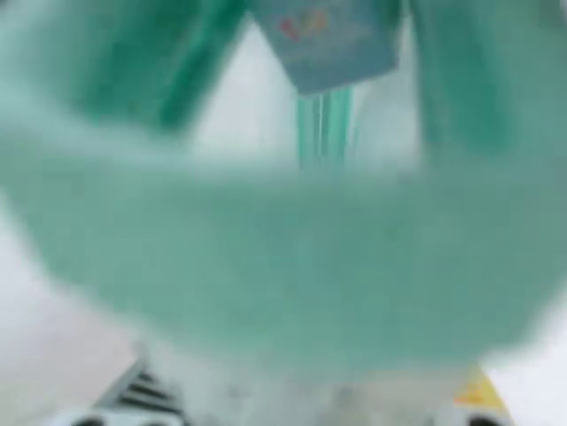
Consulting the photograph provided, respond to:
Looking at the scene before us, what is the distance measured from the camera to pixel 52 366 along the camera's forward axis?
224 mm

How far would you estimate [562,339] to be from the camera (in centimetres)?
22.5

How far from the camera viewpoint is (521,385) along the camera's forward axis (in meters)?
0.209

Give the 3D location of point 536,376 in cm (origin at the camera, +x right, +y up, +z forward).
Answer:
(13.4, -8.6, 21.2)

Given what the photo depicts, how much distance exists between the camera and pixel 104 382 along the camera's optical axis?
21.6cm

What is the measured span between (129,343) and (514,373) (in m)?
0.211

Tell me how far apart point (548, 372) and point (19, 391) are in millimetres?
285

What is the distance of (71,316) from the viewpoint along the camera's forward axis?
243 millimetres

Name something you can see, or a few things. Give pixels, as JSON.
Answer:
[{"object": "eraser", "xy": [331, 40]}]

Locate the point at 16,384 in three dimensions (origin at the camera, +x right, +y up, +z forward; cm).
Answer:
(-14.6, -9.4, 21.9)

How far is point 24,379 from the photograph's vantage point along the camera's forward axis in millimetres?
221

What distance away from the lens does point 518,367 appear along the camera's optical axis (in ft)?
0.702

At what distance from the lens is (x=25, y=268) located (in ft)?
0.875
